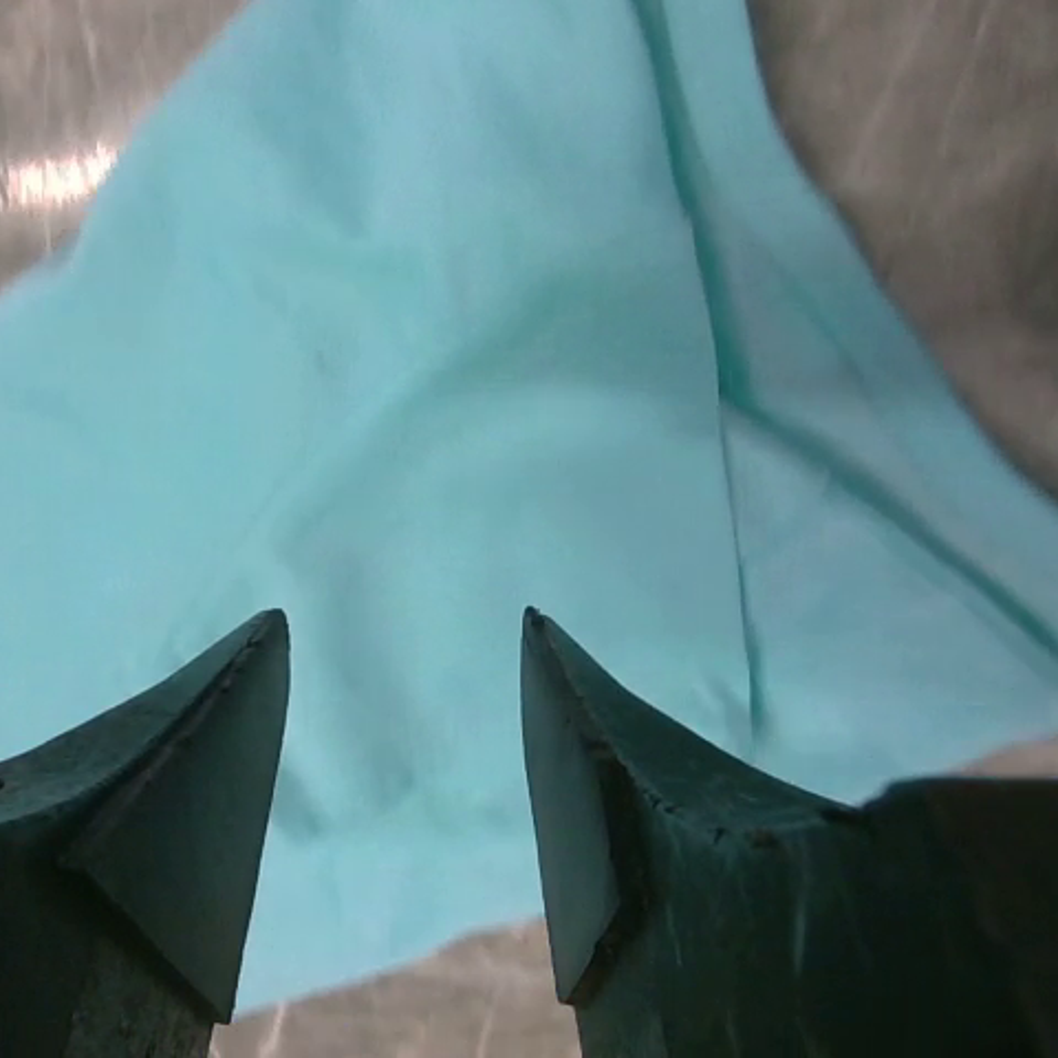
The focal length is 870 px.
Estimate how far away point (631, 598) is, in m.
0.225
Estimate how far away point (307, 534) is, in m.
0.236
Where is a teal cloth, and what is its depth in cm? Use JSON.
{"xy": [461, 314], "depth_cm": 20.3}
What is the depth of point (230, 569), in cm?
24.6
